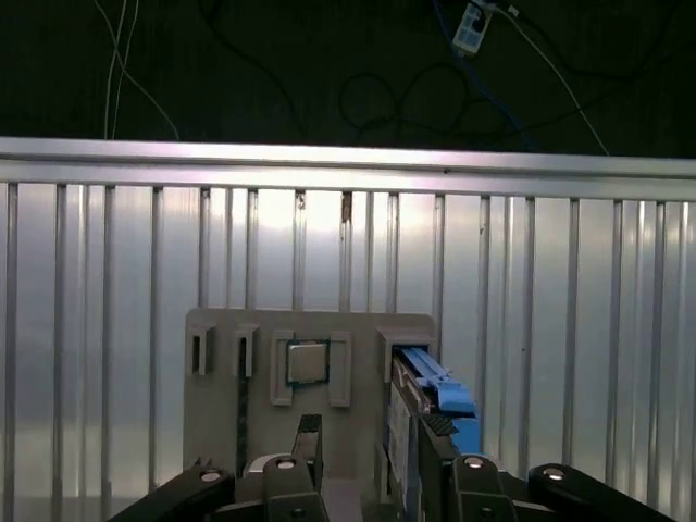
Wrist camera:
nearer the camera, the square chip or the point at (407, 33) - The square chip
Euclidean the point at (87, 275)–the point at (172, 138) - 93 centimetres
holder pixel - (216, 431)
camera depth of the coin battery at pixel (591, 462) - Not visible
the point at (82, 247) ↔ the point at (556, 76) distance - 130 centimetres
